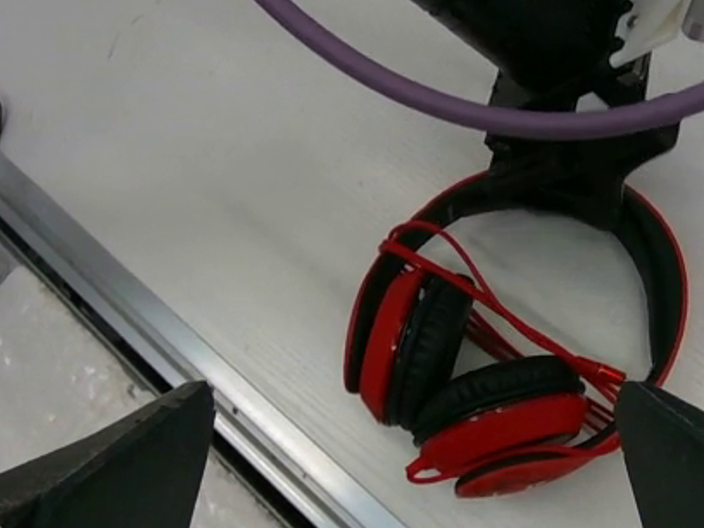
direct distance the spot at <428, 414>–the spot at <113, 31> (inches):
17
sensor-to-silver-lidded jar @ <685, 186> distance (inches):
not visible
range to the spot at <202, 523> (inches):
16
